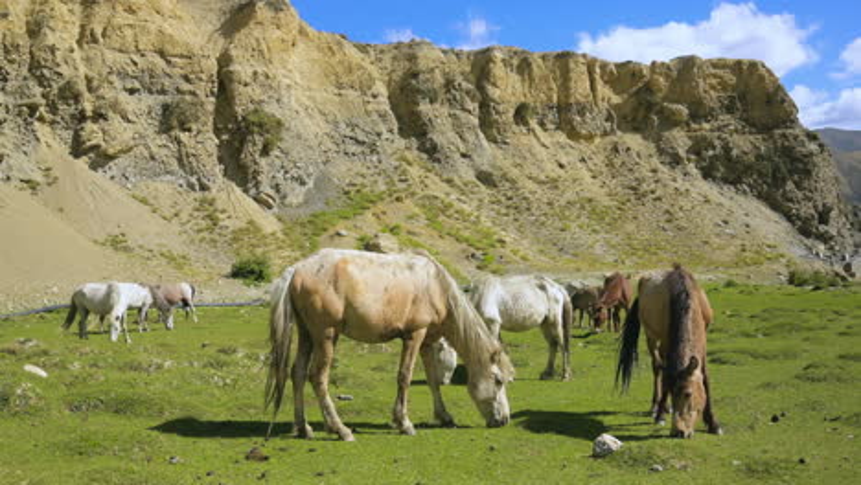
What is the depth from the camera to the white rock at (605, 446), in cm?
868.0
